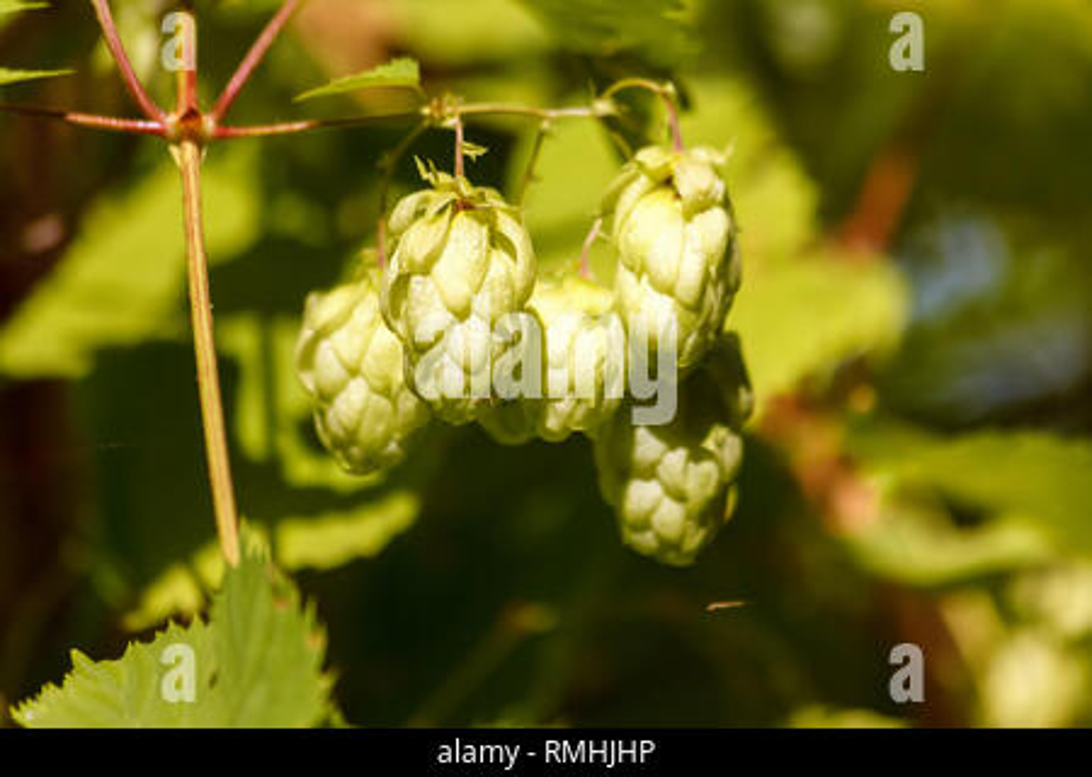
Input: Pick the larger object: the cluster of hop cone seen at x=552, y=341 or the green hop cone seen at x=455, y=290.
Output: The cluster of hop cone is larger.
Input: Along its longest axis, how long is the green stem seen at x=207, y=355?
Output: About 6.0 centimeters, I think.
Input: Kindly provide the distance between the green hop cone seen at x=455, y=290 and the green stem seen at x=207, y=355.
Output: The distance is about 3.7 centimeters.
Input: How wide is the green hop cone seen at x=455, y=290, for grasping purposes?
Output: Approximately 2.0 centimeters.
